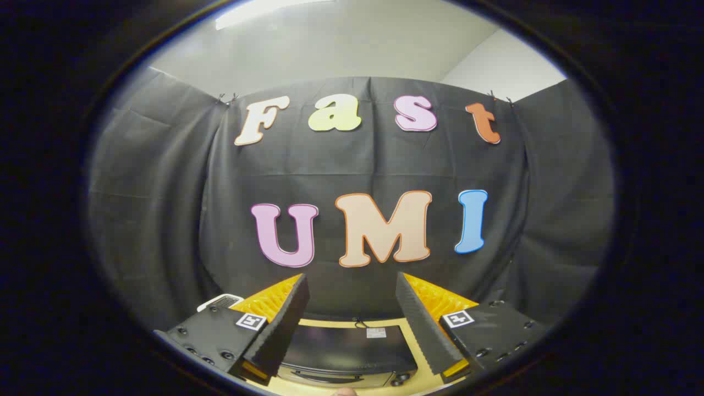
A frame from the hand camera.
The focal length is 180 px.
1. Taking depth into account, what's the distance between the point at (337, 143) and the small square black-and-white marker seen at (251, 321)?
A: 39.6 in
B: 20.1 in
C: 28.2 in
C
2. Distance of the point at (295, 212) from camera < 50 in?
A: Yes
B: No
A
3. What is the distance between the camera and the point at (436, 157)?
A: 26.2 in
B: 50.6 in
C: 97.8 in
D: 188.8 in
A
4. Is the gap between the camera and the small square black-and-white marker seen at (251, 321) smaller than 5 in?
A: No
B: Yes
B
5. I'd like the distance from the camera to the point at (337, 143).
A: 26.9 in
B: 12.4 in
A
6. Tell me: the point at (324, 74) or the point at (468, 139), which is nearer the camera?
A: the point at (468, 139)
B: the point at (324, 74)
A
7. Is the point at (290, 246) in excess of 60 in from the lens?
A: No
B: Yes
A
